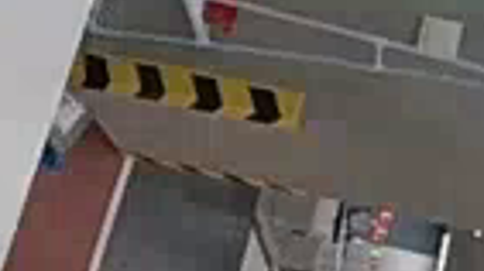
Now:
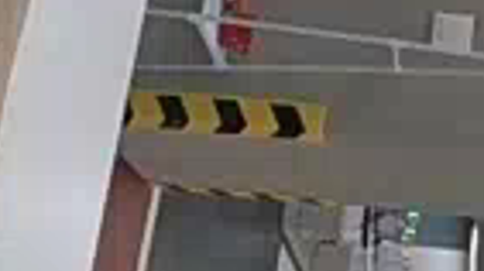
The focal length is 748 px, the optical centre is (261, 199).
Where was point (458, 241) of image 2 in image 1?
[427, 247]
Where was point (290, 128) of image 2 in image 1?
[265, 113]
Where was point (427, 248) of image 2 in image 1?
[396, 250]
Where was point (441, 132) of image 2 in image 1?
[415, 135]
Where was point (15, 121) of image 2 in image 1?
out of view
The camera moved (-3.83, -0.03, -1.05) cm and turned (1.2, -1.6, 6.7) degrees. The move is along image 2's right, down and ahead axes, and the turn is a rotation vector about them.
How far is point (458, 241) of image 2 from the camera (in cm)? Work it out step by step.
In image 1: (427, 247)
Lens distortion: small
Without the rotation = (427, 247) rotated by (-1.2, 1.6, -6.7) degrees = (455, 242)
Shift in x = 455 - 458 = -3 px, too small to triangulate
Estimated depth: about 1369.9 cm
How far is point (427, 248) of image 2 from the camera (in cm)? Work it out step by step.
In image 1: (396, 250)
Lens distortion: small
Without the rotation = (396, 250) rotated by (-1.2, 1.6, -6.7) degrees = (424, 249)
Shift in x = 424 - 427 = -3 px, too small to triangulate
Estimated depth: about 1378.9 cm
